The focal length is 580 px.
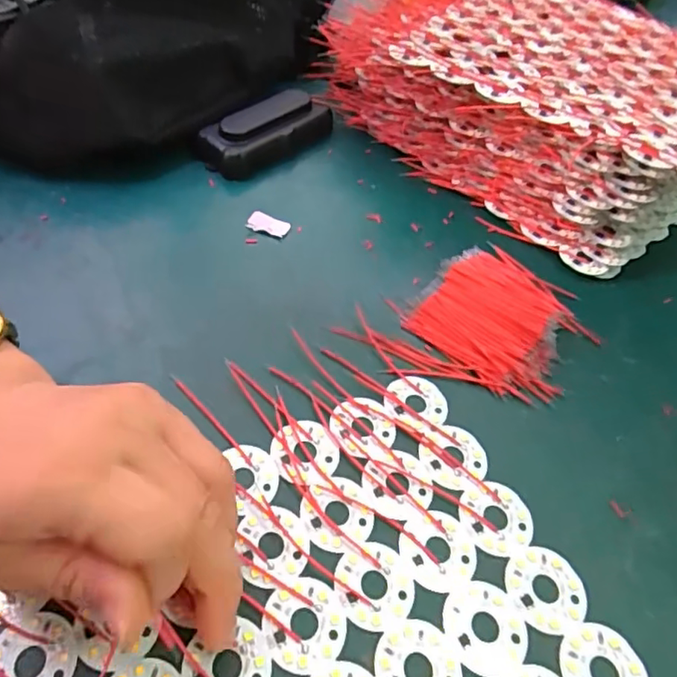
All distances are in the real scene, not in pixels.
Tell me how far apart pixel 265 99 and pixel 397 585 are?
33.5 cm

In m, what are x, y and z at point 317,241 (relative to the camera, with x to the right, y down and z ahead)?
(-0.014, -0.064, 0.365)

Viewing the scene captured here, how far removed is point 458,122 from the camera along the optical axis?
393 millimetres

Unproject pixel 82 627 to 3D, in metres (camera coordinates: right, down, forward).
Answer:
(-0.095, 0.103, 0.225)

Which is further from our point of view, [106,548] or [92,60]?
[92,60]

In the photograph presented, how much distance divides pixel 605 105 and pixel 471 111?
0.08m

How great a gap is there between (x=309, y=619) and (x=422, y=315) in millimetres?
163

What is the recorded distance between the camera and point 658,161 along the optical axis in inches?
12.68

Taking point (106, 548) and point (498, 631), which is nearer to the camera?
point (106, 548)

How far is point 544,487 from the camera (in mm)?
283

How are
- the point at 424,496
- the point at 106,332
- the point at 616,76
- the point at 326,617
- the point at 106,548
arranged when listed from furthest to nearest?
1. the point at 616,76
2. the point at 106,332
3. the point at 424,496
4. the point at 326,617
5. the point at 106,548

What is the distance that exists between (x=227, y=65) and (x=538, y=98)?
225mm

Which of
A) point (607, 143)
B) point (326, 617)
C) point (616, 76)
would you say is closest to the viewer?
point (326, 617)

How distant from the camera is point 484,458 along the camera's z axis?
287 mm

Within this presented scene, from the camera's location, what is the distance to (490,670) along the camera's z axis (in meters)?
0.23

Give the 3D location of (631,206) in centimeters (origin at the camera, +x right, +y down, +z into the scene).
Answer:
(17.3, -8.1, 34.6)

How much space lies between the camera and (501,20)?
0.41 meters

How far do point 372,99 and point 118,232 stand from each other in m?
0.22

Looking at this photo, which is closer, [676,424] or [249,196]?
[676,424]

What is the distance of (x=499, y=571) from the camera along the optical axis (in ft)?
0.84

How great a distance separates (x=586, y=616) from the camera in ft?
0.82

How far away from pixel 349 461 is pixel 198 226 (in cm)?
18.4

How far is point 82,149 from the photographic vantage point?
1.235 ft
